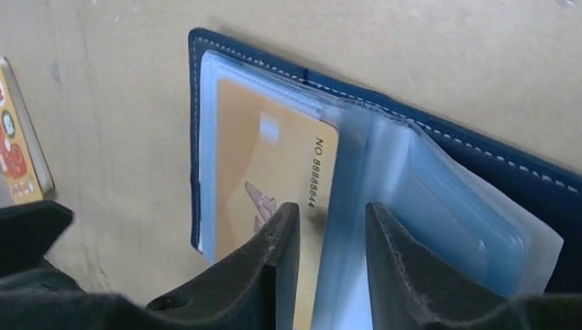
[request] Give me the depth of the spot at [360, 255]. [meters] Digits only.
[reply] 0.154
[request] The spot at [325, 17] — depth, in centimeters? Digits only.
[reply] 14.6
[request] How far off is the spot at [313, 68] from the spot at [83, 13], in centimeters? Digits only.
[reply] 16.5
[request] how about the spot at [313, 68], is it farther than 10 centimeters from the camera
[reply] Yep
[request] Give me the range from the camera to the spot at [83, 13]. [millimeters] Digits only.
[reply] 262
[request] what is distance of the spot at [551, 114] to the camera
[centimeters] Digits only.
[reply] 10.6
